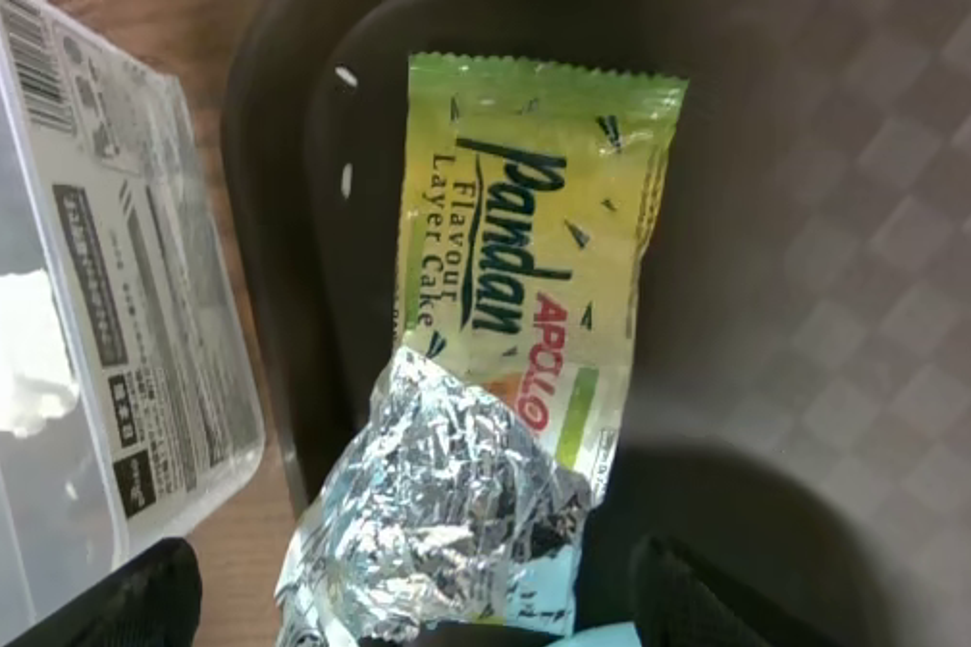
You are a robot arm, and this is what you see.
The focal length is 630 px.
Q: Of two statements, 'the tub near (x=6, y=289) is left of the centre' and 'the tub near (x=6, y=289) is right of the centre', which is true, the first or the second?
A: The first.
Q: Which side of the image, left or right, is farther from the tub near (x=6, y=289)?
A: Right.
